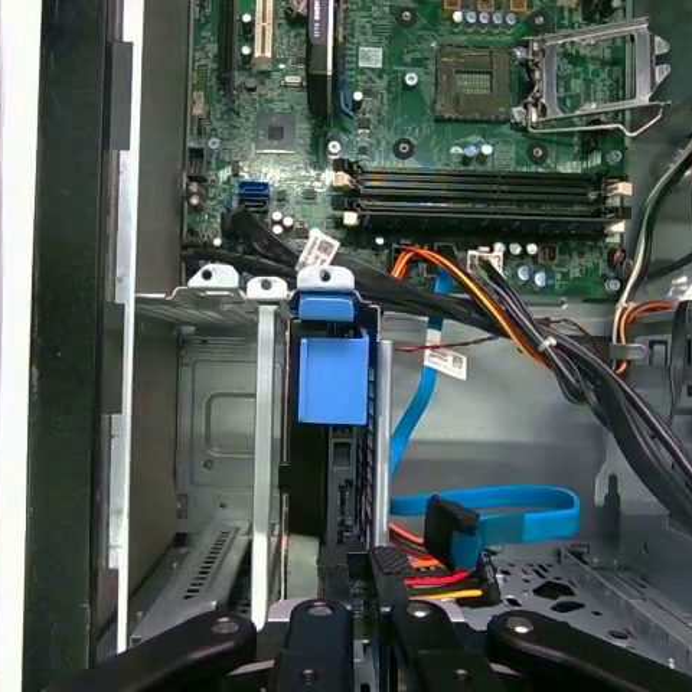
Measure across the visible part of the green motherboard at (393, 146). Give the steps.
Physical size ≈ 24.4 cm
Endpoints: (189, 143), (624, 150)
Size in the image = √((624 − 189)² + (150 − 143)²) = 435 px
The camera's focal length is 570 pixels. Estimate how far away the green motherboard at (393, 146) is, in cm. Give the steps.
Depth = focal length × physical size / size in the image = 570 × 24.4 / 435 = 32.0 cm
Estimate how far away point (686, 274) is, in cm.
32.7
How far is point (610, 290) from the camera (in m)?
0.317
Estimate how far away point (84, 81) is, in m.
0.159
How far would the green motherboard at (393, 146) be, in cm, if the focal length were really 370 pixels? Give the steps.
Depth = focal length × physical size / size in the image = 370 × 24.4 / 435 = 20.8 cm
